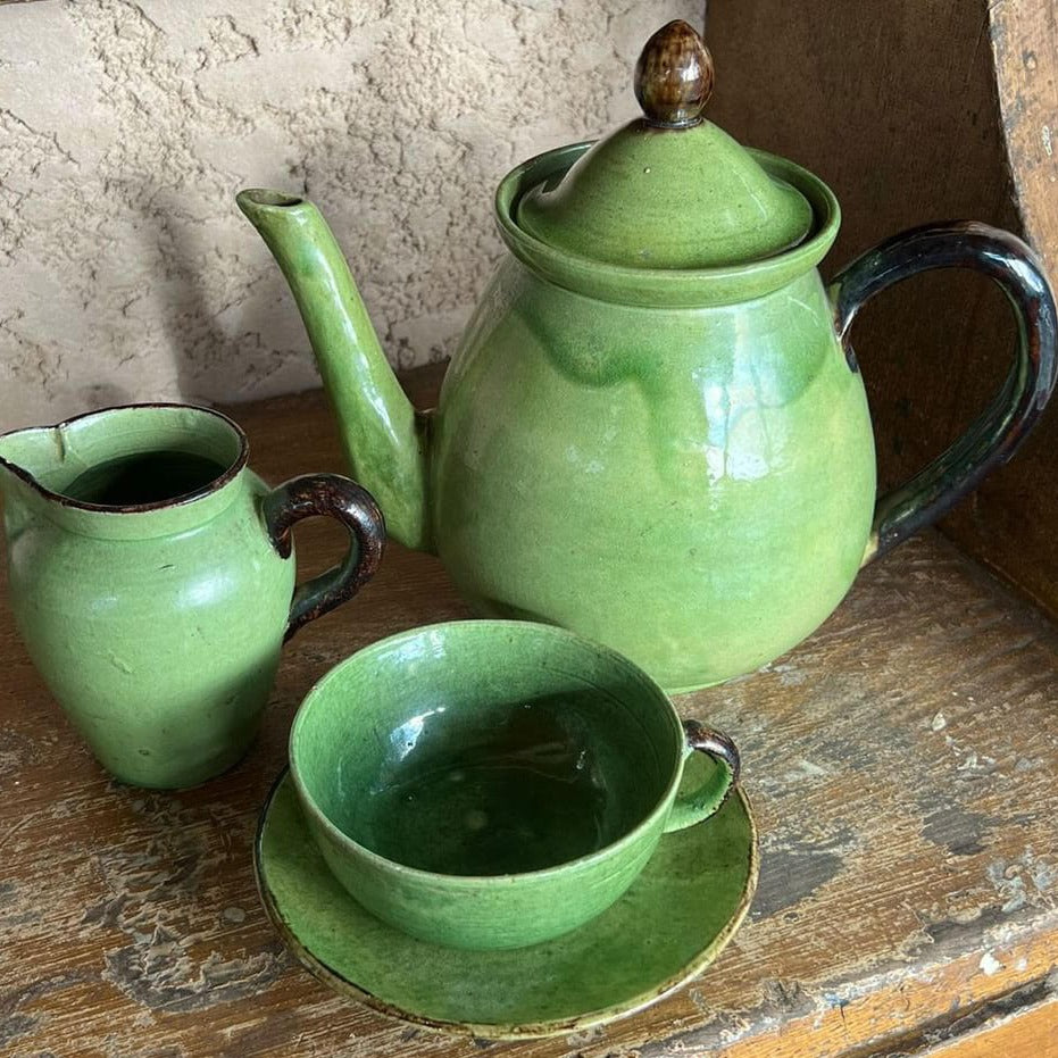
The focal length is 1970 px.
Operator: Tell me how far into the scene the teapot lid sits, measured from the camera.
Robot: ~58.8 cm
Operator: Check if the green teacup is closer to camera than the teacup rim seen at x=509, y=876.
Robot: no
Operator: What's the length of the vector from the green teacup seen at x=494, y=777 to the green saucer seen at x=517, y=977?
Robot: ~9.5 cm
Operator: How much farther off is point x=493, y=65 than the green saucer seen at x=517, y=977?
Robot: ~25.8 cm
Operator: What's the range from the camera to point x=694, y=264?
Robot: ~57.8 cm
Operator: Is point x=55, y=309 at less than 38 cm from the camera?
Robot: no
